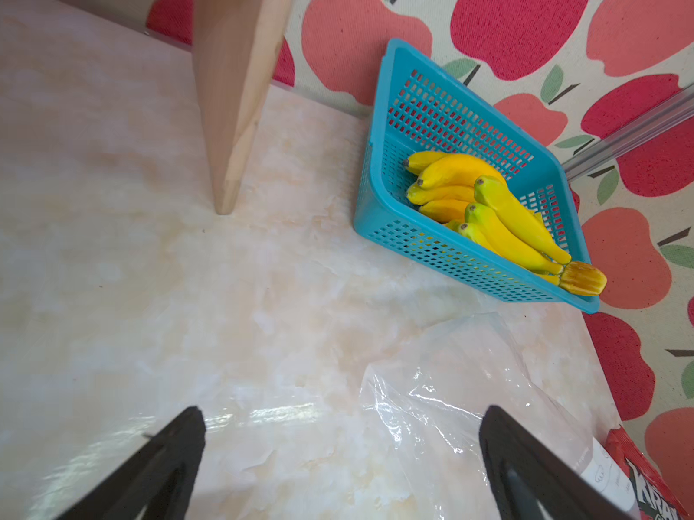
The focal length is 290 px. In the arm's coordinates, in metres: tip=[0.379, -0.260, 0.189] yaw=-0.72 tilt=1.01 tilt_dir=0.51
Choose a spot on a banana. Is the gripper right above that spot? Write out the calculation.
Banana: at (493, 193)
Going straight down, the gripper lands at: (239, 412)
Gap right in the image ≈ 0.220 m
Gap up in the image ≈ 0.204 m
Image right, in the arm's axes = (cos(yaw), sin(yaw)) = (cos(-0.72), sin(-0.72)) = (0.752, -0.659)
Image up, in the arm's axes = (-sin(yaw), cos(yaw)) = (0.659, 0.752)
Move = gap right × image right + gap up × image up = 0.220 × (0.752, -0.659) + 0.204 × (0.659, 0.752) = (0.300, 0.008) m
New position = tip + move = (0.379, -0.260) + (0.300, 0.008) = (0.679, -0.252) m
Length of the move = √(0.300² + 0.008²) = 0.300 m
Lined up (within 0.02 m)? 0.300 ≥ 0.02, so no
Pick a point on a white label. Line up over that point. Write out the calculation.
White label: at (603, 473)
Going straight down, the gripper lands at: (239, 412)
Gap right in the image ≈ 0.295 m
Gap up in the image ≈ -0.046 m
Image right, in the arm's axes = (cos(yaw), sin(yaw)) = (cos(-0.72), sin(-0.72)) = (0.752, -0.659)
Image up, in the arm's axes = (-sin(yaw), cos(yaw)) = (0.659, 0.752)
Move = gap right × image right + gap up × image up = 0.295 × (0.752, -0.659) + (-0.046) × (0.659, 0.752) = (0.192, -0.229) m
New position = tip + move = (0.379, -0.260) + (0.192, -0.229) = (0.571, -0.489) m
Length of the move = √(0.192² + (-0.229)²) = 0.299 m
Lined up before moving (within 0.02 m)? 0.299 ≥ 0.02, so no
